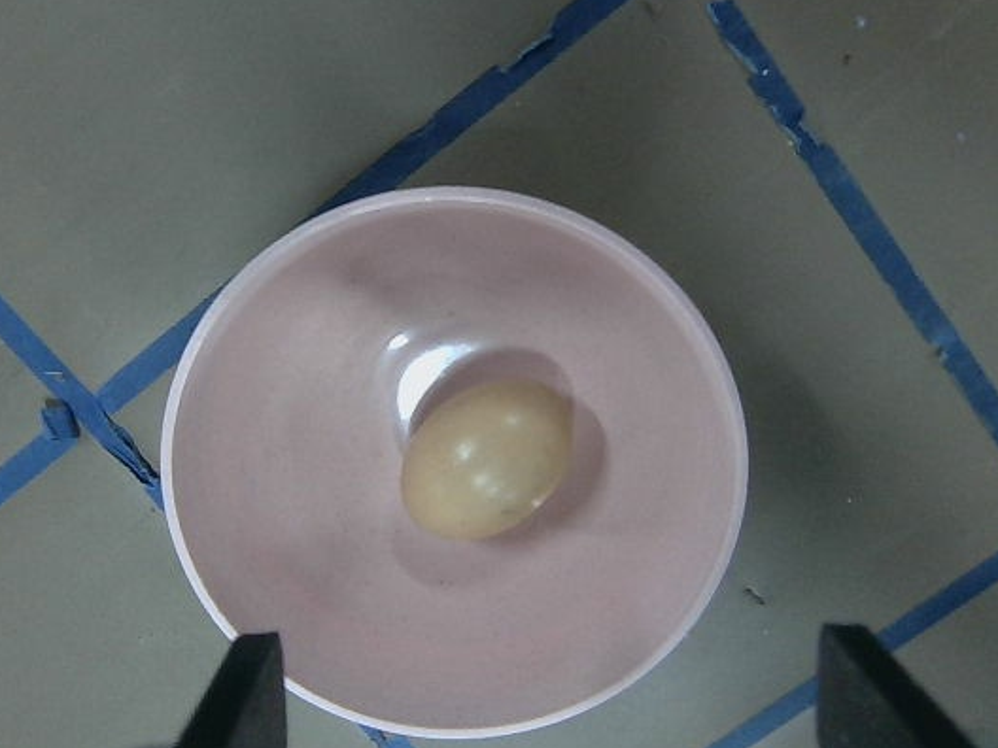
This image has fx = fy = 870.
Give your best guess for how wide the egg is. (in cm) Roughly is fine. Close to 5 cm.
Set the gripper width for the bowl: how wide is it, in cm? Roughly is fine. Something like 15 cm.
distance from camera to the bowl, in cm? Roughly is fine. The bowl sits about 27 cm away.
